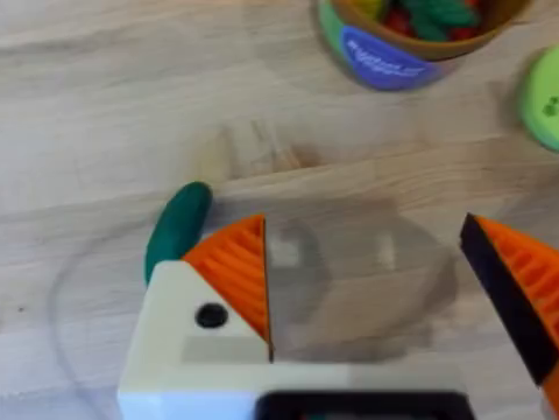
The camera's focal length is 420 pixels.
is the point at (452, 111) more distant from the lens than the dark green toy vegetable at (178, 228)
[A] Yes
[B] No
[A]
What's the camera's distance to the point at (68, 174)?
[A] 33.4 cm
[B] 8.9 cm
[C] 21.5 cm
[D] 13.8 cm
[A]
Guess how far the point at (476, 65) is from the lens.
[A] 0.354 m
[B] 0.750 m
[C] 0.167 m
[A]
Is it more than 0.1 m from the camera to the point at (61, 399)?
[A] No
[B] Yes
[B]
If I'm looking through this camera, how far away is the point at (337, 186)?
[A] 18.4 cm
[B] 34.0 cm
[B]
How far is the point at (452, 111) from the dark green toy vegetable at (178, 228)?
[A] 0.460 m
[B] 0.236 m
[B]
